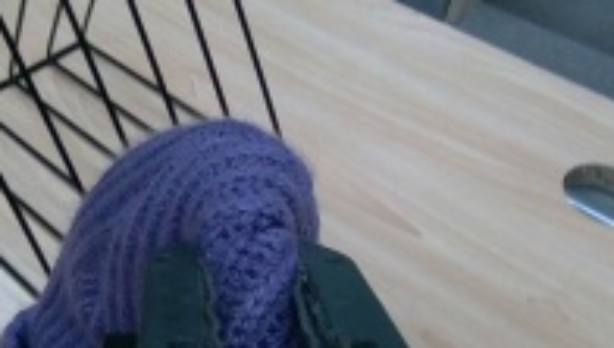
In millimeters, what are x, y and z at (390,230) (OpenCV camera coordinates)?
(44, 32, 387)

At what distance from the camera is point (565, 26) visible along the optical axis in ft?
5.45

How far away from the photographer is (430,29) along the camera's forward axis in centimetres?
53.2

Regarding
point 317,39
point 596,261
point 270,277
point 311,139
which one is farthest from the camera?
point 317,39

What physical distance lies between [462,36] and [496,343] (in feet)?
0.85

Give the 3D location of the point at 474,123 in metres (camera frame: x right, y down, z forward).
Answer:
(0.103, -0.030, 0.460)

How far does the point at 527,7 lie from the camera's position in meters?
1.70

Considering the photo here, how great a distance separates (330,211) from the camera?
392 millimetres

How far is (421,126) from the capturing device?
0.45 meters

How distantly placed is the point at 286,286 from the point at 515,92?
0.42m

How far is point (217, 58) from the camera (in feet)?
1.57

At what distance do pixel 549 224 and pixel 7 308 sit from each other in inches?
11.68

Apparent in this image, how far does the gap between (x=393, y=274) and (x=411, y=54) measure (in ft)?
0.64

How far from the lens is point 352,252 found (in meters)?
0.37

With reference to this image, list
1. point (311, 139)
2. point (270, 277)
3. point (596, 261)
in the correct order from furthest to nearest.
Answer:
point (311, 139), point (596, 261), point (270, 277)

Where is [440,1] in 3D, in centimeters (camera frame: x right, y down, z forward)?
(27.8, -36.9, 160.5)

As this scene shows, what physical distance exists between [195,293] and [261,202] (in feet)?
0.09

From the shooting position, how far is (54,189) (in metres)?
0.38

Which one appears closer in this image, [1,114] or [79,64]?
[1,114]

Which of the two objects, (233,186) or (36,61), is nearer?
(233,186)

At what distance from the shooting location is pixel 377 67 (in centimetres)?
49.3

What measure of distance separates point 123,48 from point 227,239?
1.324 feet

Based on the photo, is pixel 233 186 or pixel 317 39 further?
pixel 317 39
